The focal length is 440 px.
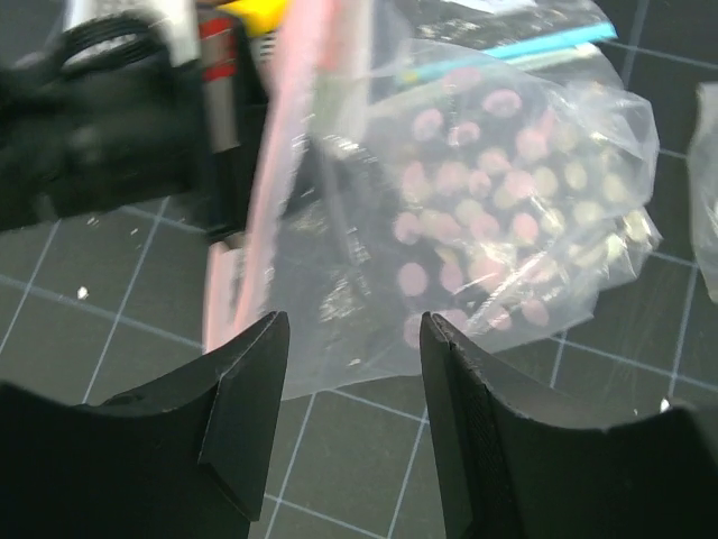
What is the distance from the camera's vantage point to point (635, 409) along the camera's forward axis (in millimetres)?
396

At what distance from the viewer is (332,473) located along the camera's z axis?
0.400m

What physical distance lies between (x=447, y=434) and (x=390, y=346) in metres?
0.311

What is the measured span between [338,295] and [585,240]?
0.240m

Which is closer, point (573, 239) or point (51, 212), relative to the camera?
point (51, 212)

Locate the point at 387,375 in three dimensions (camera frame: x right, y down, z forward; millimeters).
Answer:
(25, 100, 414)

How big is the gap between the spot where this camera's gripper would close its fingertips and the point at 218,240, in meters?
0.085

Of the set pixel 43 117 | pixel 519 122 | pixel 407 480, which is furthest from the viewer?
pixel 519 122

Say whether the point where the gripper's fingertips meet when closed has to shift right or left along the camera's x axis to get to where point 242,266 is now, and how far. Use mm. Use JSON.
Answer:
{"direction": "left", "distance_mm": 55}

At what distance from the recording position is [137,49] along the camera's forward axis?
0.173m

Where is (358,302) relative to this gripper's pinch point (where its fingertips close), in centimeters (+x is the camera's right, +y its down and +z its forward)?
(0.1, 1.4, 27.1)

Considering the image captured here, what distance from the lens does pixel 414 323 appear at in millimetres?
417

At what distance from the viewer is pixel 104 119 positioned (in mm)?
164

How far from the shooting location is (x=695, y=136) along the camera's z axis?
43.6cm

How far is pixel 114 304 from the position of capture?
0.440m

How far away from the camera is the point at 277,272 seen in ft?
1.383

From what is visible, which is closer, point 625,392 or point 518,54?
point 625,392

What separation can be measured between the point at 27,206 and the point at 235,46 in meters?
0.098

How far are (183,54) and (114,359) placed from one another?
364 mm

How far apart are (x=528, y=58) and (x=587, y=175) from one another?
137 mm

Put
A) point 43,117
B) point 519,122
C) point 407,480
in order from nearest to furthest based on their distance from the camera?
1. point 43,117
2. point 407,480
3. point 519,122

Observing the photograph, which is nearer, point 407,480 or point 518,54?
point 407,480

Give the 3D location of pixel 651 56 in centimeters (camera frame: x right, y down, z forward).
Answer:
(30.5, -22.3, 45.7)

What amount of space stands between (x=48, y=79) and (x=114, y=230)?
325 millimetres

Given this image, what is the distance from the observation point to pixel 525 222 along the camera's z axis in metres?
0.418

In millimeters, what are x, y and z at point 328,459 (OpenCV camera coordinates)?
(-30, 175, 403)

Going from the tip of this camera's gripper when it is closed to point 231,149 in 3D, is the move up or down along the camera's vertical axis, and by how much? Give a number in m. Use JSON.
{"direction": "up", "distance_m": 0.069}
